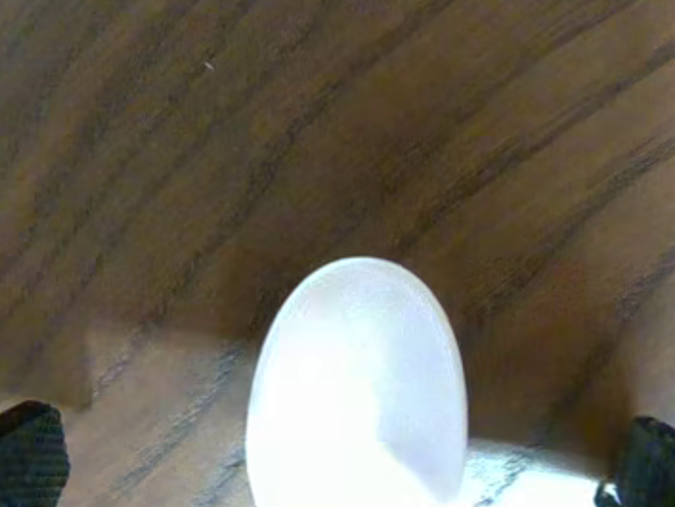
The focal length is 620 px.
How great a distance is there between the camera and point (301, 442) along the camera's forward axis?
97 mm

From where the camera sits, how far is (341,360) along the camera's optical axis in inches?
3.73

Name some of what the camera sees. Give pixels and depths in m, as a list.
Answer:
- white spoon (360,398): 0.095 m

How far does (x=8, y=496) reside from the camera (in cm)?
8.5

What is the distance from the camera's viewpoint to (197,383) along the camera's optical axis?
104mm

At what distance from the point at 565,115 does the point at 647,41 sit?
0.049ft

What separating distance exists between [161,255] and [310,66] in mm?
38

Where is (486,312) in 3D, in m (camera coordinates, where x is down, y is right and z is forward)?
(0.009, 0.023, 0.096)

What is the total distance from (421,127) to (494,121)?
1.1 cm

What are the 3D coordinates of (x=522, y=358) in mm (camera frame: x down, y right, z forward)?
(16, 29, 97)

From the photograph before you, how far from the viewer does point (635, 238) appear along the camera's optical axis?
9.2 cm

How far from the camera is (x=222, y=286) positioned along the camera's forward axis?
10.0 centimetres

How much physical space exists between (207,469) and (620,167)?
8.2 centimetres

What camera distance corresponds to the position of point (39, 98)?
0.097 meters

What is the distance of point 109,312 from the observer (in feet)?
0.338
